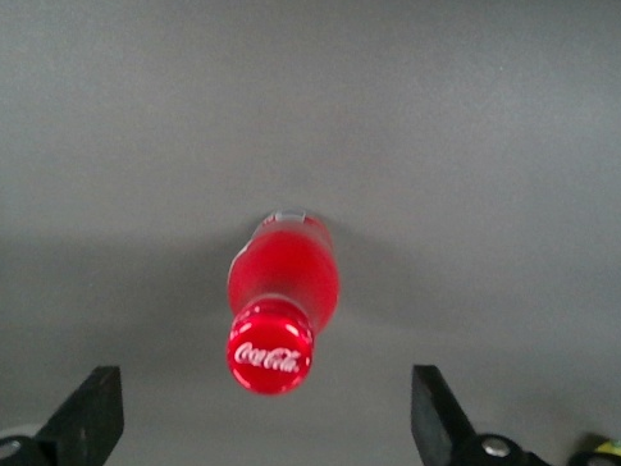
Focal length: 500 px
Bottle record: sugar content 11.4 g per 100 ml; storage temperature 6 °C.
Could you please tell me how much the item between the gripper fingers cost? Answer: Can't tell from the photo.
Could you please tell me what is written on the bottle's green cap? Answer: The cap is actually red, and it has "Coca-Cola" written on it in white.
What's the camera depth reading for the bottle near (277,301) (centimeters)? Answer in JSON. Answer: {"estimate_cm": 16.5}
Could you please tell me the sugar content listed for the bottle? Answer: 11.4 g per 100 ml.
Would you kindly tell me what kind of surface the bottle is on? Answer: A plain grey surface.
